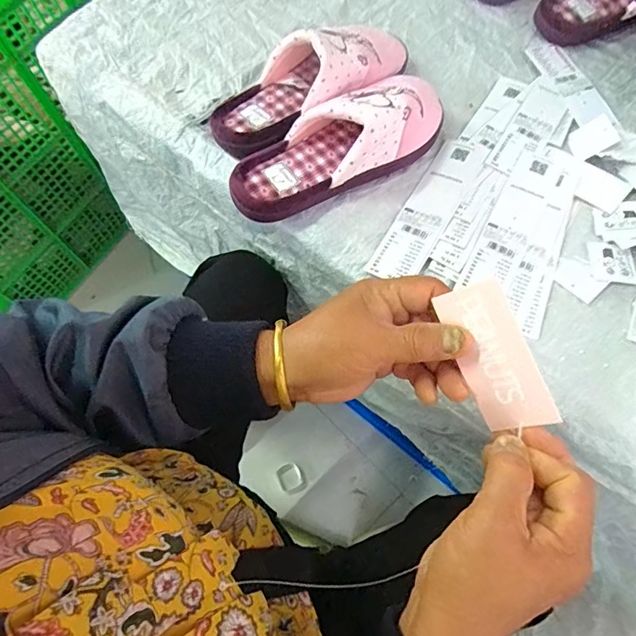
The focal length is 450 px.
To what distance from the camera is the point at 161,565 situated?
0.753 feet

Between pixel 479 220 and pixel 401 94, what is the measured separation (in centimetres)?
14.4

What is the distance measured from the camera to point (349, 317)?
286 mm

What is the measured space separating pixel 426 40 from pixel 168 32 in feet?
1.083

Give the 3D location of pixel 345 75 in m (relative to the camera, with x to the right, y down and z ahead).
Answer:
(0.028, -0.249, 0.465)

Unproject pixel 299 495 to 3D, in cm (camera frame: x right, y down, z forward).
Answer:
(-3.5, 33.2, 84.5)

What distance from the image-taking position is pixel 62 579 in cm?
18.5

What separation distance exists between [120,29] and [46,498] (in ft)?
1.986

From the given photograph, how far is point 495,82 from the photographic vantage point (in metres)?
0.522

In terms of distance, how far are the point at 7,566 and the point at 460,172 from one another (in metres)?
0.467

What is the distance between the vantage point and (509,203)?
0.446m

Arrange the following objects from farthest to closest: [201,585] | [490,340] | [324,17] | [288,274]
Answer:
[324,17] > [288,274] > [490,340] > [201,585]

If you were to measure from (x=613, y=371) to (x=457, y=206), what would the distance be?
20.3 cm

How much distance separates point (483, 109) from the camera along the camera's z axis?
0.504 meters

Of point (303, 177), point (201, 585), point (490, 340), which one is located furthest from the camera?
point (303, 177)

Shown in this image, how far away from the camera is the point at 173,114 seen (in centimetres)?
52.0

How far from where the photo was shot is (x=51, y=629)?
167 mm

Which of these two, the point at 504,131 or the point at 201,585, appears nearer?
the point at 201,585

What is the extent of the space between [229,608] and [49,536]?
0.102m

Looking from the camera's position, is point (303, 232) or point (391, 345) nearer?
point (391, 345)

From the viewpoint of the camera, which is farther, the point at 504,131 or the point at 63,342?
the point at 504,131

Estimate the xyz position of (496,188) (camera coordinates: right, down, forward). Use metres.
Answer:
(0.180, -0.130, 0.455)

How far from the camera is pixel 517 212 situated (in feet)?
1.446
